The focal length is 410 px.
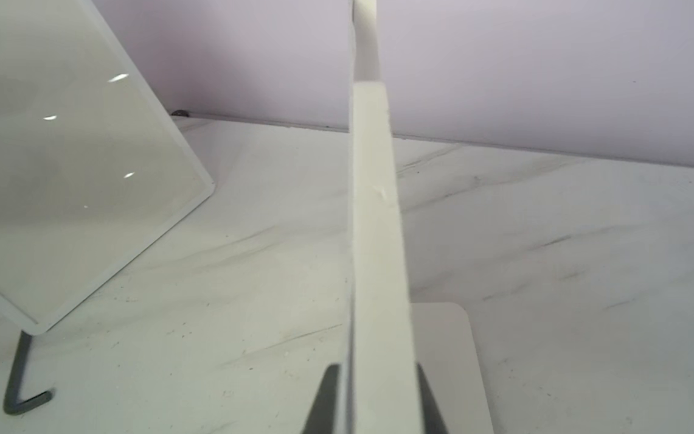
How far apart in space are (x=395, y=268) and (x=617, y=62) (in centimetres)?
44.6

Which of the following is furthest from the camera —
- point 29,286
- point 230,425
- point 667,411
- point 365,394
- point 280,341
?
point 29,286

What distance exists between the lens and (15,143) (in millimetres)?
398

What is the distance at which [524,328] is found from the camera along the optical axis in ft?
1.20

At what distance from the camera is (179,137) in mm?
490

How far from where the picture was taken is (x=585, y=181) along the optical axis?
0.44m

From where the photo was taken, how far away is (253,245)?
48.0 cm

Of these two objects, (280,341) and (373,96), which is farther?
(280,341)

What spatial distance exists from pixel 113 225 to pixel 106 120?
0.359ft

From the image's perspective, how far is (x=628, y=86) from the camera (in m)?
0.40

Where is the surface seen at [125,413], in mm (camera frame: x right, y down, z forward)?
(-193, 156, 401)

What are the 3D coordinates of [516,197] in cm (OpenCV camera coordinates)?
(18.8, -2.2, 44.4)

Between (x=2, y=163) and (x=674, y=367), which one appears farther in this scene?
(x=2, y=163)

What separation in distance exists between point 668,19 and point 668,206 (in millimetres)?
173

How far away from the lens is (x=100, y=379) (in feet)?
1.39

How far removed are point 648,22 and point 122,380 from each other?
58.3 cm

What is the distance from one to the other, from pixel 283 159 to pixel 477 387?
0.35 metres

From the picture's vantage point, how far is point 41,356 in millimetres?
455

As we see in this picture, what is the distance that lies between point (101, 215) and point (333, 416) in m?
0.47

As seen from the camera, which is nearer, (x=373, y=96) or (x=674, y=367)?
(x=373, y=96)

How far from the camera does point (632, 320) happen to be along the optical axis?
35.1 centimetres

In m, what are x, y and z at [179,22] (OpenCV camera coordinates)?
(-0.232, -0.254, 0.551)

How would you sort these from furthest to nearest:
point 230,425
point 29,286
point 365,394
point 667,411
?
point 29,286 → point 230,425 → point 667,411 → point 365,394
